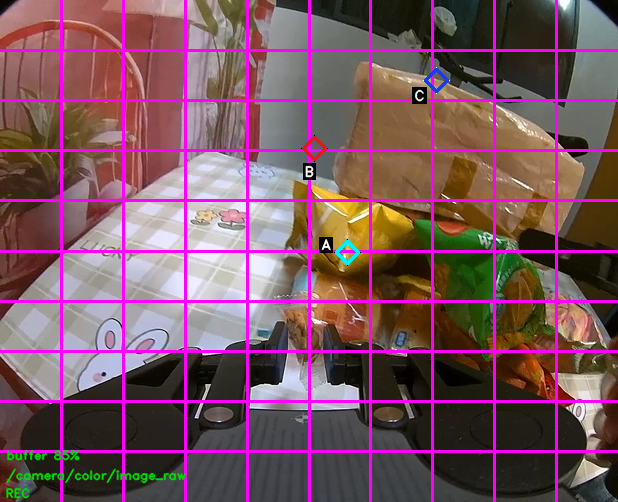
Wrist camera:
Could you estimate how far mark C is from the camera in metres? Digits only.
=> 0.215
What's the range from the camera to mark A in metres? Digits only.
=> 0.253
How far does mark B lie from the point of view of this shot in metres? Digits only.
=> 1.365
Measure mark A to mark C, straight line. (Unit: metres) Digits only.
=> 0.191
